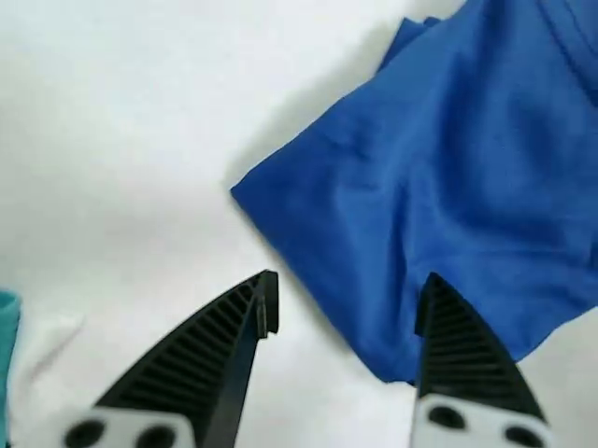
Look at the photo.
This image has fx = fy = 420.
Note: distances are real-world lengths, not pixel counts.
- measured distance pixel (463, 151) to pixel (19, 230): 0.21 m.
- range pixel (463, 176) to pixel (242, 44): 0.11 m.
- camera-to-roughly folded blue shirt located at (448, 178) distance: 0.19 m.
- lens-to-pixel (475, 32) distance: 0.17 m.
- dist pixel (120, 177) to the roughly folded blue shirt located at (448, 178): 0.15 m.
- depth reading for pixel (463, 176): 0.19 m.
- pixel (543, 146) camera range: 0.18 m.
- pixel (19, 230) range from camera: 0.20 m.
